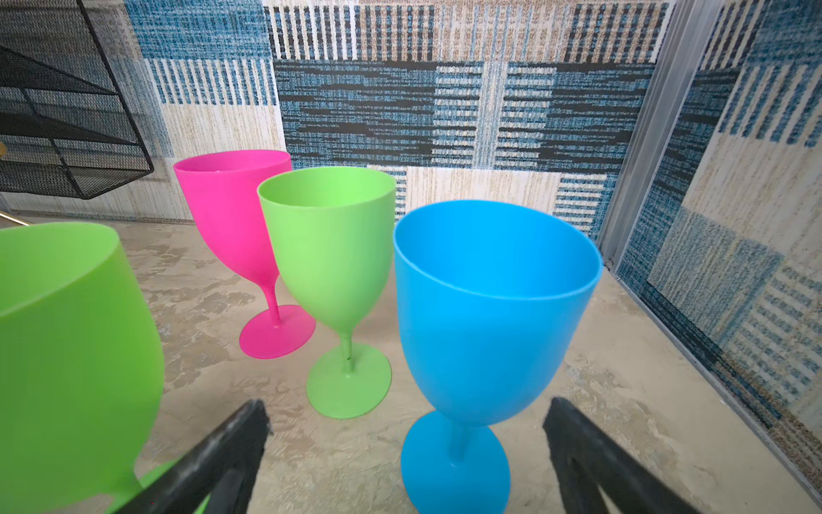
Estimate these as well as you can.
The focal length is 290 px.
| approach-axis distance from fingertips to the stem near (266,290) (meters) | 0.174 |
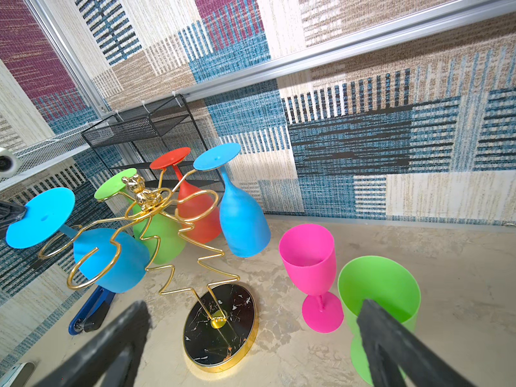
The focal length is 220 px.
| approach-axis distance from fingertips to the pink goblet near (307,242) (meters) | 0.233 |
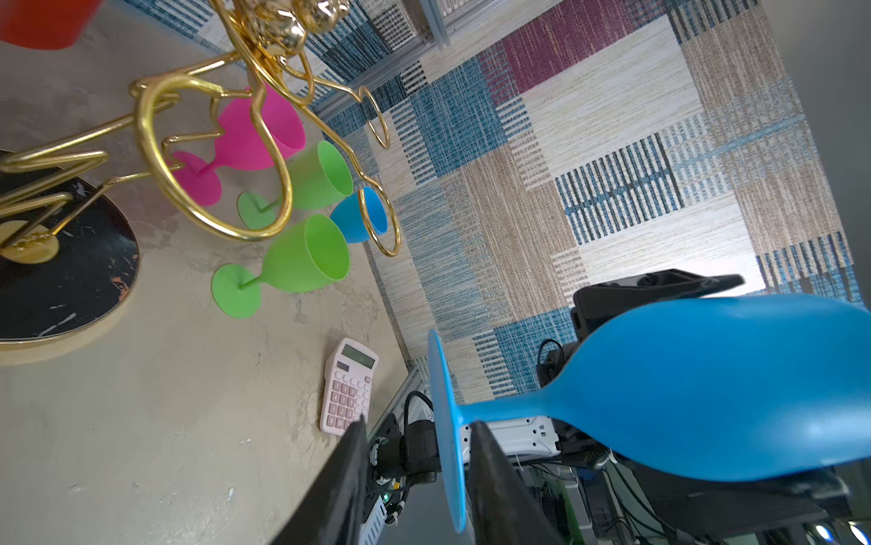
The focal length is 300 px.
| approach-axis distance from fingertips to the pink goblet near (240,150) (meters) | 0.326 |
